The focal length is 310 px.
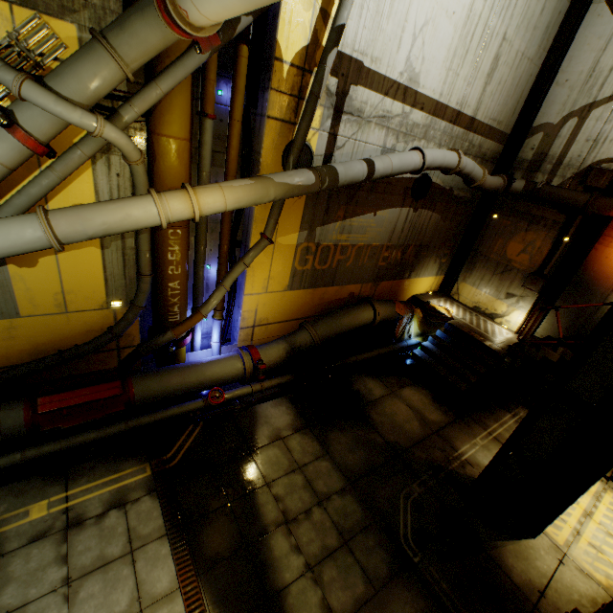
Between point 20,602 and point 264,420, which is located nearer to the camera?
point 20,602

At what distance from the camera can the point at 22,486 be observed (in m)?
4.96

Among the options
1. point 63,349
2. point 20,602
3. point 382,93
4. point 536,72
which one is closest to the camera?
point 20,602

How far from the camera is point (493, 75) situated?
8.91 m

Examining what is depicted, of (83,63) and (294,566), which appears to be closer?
(83,63)

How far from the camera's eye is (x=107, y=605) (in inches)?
158

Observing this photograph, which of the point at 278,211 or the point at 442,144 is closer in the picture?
the point at 278,211

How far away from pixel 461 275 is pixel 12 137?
1369 cm

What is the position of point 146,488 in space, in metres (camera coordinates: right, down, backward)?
(-2.78, 3.15, -5.32)

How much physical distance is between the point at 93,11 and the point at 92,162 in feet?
6.36

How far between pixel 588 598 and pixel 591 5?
1468 cm

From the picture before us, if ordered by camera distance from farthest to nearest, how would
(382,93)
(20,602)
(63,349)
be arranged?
(382,93)
(63,349)
(20,602)

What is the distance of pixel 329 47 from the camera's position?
562 centimetres

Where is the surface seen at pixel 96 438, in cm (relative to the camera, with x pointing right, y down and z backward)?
(-388, 243, -566)

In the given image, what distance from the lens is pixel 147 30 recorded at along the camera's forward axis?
3855 mm

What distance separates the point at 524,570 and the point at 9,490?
28.9 ft

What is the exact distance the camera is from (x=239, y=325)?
839cm

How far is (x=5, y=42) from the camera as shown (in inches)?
152

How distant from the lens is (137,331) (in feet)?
22.5

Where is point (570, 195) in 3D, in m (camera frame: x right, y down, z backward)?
(7.92, -3.32, -9.20)

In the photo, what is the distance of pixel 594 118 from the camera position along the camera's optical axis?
915 cm

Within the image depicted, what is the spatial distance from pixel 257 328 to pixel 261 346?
83 centimetres

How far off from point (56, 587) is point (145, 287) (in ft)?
15.2
